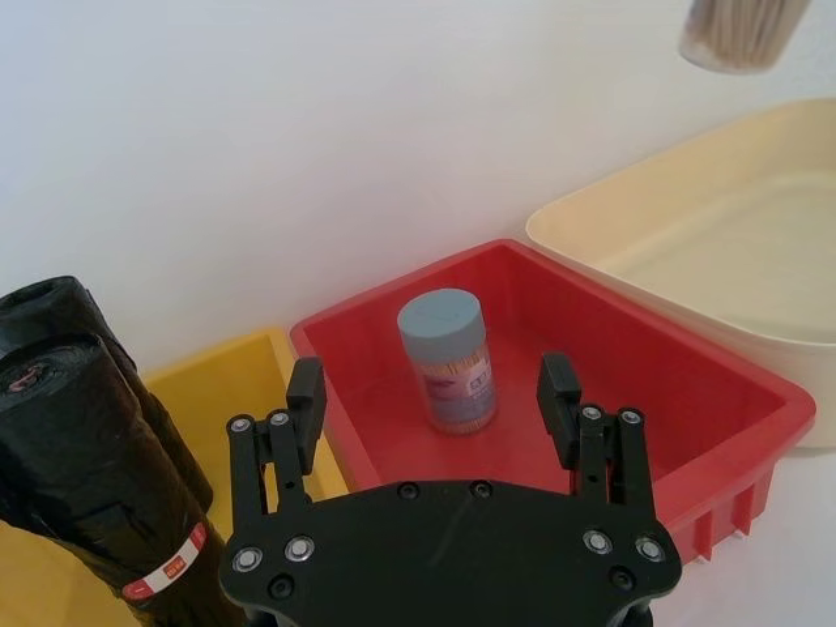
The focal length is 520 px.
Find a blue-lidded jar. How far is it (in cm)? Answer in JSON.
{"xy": [439, 323], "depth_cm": 29.9}
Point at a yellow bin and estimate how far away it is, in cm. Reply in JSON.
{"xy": [237, 378], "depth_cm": 35.8}
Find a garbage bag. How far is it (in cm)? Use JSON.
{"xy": [85, 466], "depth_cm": 17.4}
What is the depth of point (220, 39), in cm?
31.2
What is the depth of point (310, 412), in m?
0.152
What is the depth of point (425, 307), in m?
0.316
